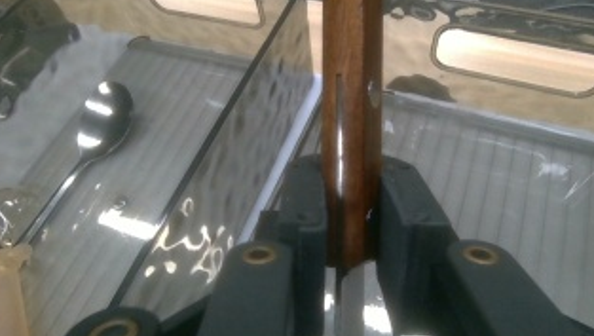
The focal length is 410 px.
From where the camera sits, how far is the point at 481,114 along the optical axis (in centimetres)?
24.4

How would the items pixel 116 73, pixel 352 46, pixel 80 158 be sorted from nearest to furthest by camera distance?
pixel 352 46, pixel 80 158, pixel 116 73

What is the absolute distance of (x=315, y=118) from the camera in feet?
0.86

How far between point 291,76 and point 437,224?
175 mm

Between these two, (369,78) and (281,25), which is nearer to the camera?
(369,78)

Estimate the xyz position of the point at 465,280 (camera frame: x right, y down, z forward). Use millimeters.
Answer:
(25, 17, 61)

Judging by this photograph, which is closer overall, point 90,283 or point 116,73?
point 90,283

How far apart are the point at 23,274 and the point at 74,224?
35 millimetres

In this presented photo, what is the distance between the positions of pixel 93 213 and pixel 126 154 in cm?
4.1

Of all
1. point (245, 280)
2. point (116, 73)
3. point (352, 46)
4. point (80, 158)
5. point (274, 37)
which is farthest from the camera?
point (116, 73)

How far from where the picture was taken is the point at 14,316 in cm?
20.1

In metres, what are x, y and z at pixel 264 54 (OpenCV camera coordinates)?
(-0.015, -0.053, 0.191)

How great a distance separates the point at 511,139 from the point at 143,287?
0.21 meters

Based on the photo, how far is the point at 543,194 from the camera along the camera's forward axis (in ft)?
0.71

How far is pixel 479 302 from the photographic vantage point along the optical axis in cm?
5.6

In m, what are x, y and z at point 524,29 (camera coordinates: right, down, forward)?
(0.107, -0.065, 0.189)

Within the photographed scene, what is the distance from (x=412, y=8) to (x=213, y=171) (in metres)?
0.13

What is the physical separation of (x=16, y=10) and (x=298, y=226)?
246mm

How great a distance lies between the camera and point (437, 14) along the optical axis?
0.20 m

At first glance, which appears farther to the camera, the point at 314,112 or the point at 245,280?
the point at 314,112

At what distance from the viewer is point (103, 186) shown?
0.25 m

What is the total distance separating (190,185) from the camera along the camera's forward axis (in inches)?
6.34

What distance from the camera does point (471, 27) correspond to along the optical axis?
7.90 inches
